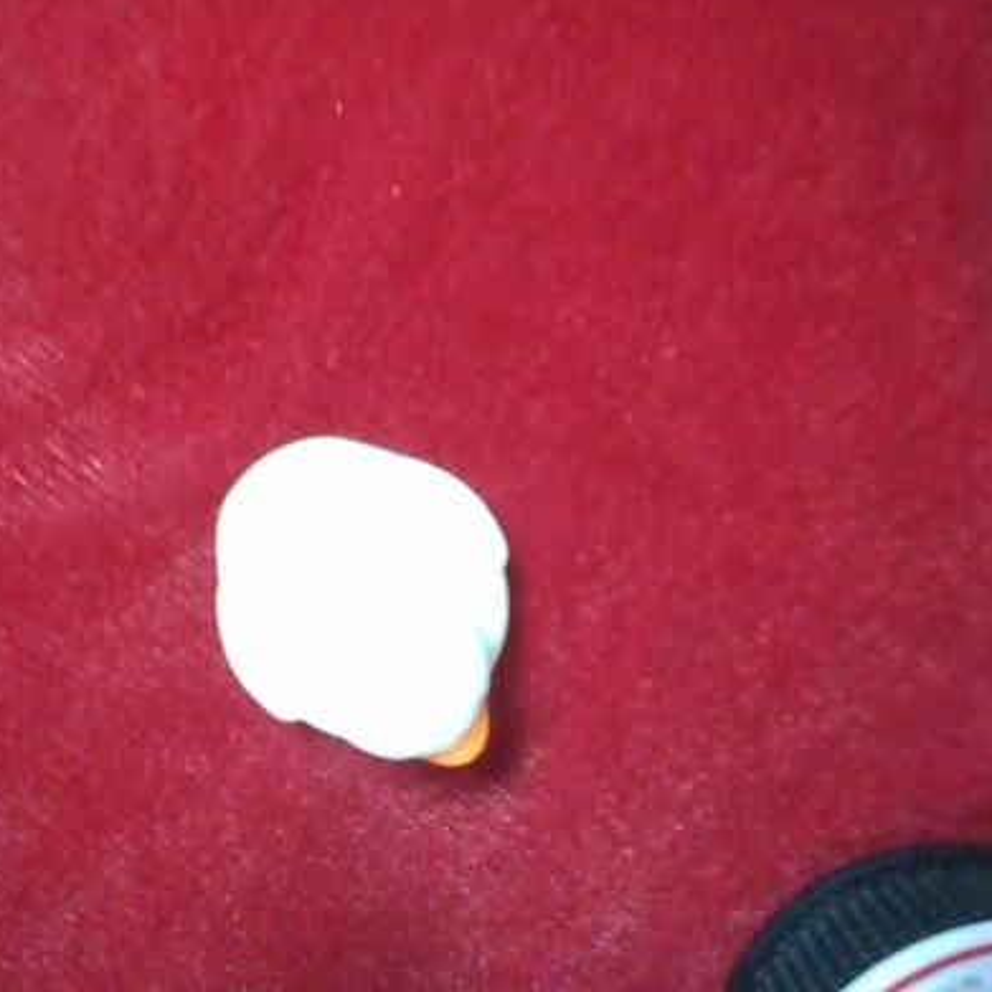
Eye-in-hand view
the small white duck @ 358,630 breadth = 4.6 centimetres
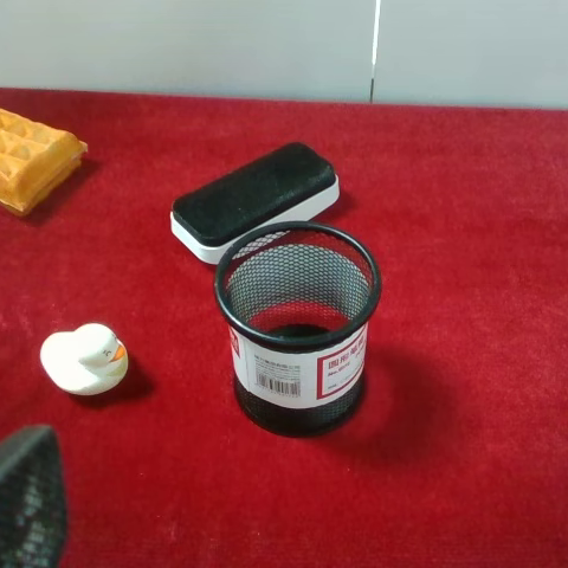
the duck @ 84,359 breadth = 4.9 centimetres
